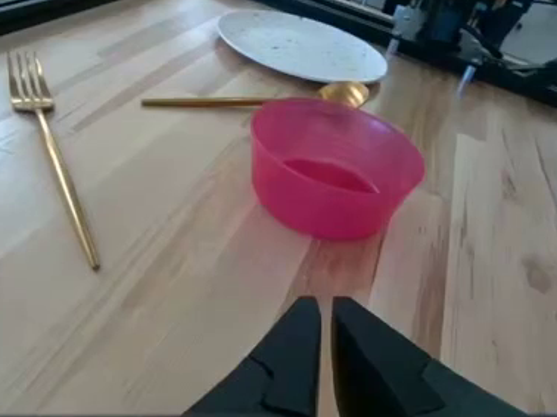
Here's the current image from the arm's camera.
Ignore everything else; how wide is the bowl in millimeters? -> 116
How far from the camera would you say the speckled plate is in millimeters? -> 589
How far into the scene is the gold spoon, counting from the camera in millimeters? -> 468
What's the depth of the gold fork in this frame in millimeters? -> 345
